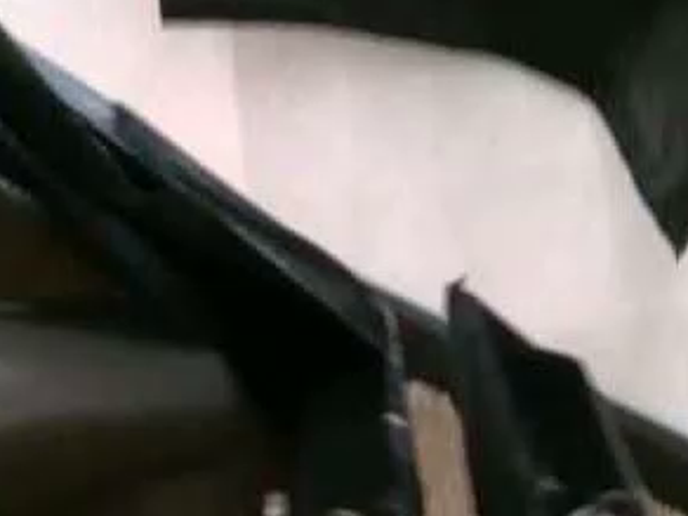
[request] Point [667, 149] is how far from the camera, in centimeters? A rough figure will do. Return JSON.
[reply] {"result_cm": 34}
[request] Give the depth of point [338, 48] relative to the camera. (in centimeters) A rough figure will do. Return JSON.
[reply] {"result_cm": 44}
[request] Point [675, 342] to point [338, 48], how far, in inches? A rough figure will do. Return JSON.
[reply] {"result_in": 9}
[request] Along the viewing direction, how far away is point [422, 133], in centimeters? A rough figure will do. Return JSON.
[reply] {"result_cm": 45}
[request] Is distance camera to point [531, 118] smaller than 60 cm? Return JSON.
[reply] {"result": true}
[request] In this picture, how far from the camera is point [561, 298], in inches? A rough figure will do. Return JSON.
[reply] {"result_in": 19}
